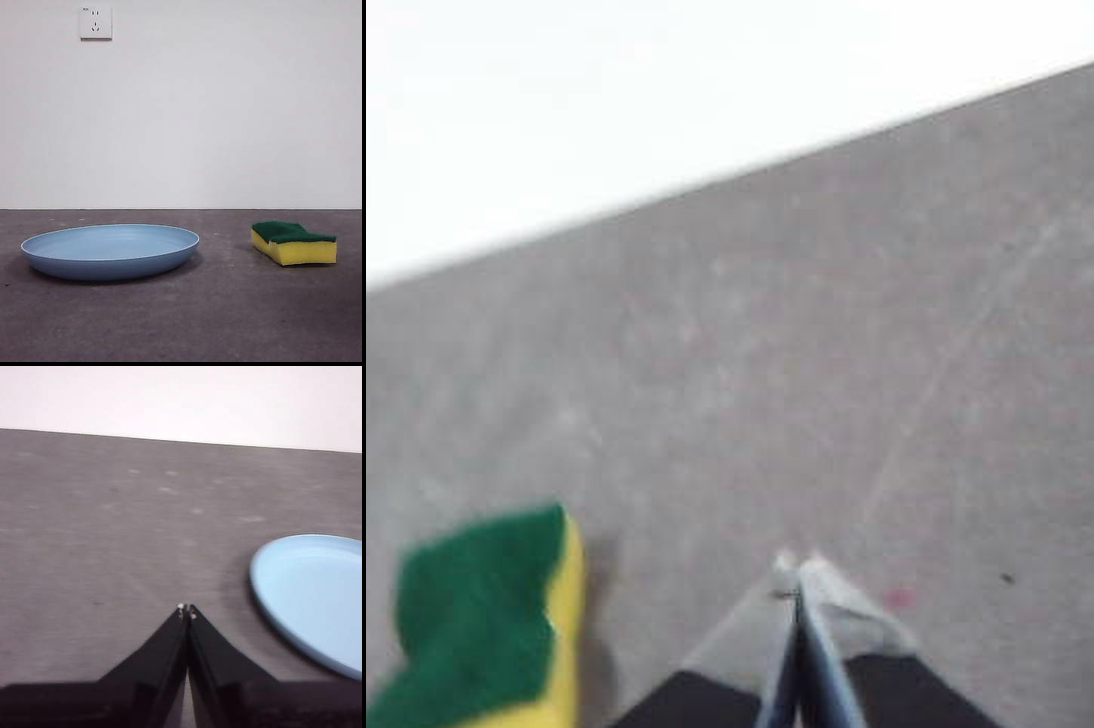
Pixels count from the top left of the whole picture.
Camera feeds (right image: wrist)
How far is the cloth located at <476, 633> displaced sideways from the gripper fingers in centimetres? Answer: 10.7 left
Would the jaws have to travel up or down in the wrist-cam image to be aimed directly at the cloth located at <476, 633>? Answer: down
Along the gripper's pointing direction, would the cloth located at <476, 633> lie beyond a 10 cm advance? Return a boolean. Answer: True
